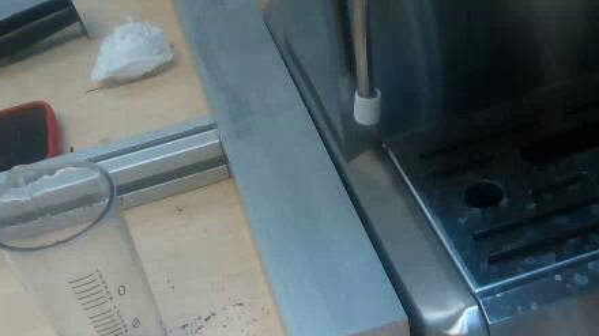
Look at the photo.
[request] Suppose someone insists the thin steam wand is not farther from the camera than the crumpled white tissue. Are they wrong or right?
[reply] right
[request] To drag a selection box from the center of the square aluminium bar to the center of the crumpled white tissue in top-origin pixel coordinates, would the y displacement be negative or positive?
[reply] negative
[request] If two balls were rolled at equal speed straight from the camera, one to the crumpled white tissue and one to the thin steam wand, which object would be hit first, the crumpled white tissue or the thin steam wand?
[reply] the thin steam wand
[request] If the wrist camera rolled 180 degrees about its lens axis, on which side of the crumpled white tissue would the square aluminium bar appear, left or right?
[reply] left
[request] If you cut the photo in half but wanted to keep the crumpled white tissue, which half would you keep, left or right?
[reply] left
